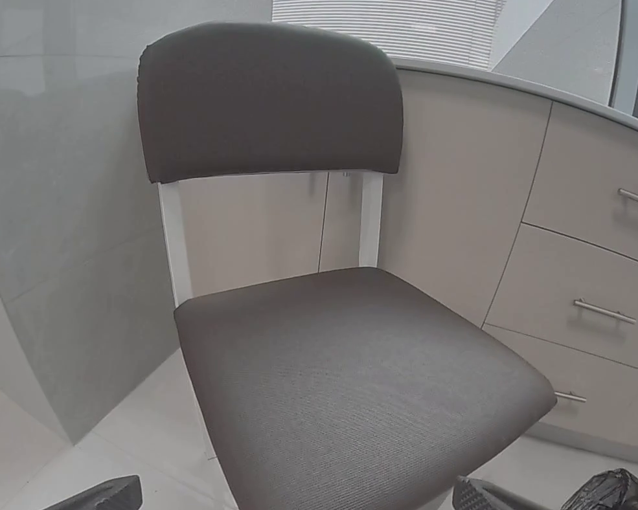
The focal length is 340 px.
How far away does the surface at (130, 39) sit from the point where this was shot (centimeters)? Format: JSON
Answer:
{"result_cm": 58.8}
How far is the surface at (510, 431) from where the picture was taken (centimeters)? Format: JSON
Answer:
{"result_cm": 27.2}
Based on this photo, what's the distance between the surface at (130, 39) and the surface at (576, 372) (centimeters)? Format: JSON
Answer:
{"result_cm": 119.2}
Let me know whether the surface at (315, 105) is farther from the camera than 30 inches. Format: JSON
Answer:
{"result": false}
